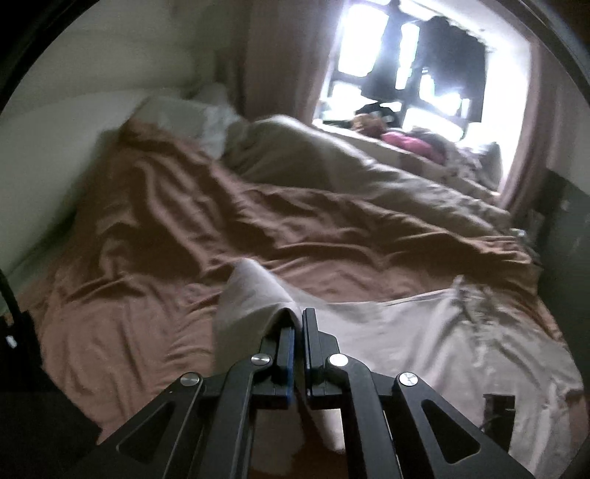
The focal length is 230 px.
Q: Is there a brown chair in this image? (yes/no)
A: No.
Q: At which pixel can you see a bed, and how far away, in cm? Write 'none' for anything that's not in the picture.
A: (184, 228), 42.8 centimetres
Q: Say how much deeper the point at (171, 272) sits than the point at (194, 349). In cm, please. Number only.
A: 9.7
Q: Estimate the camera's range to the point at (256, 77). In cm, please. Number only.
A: 95.0
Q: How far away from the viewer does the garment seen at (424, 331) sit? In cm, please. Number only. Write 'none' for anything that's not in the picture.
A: 37.3
